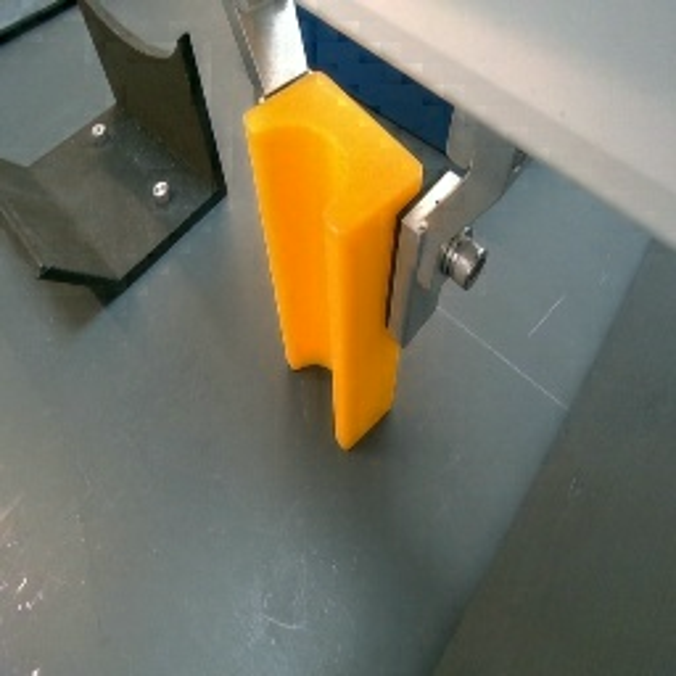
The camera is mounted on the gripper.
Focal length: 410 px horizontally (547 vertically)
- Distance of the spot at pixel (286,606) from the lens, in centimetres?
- 15.5 centimetres
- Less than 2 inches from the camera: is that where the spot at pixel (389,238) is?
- no
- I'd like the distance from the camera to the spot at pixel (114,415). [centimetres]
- 19.5 centimetres
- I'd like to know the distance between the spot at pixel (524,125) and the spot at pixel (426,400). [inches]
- 5.0 inches
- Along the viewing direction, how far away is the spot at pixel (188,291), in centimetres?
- 22.5 centimetres
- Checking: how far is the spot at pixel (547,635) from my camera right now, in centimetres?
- 12.0 centimetres
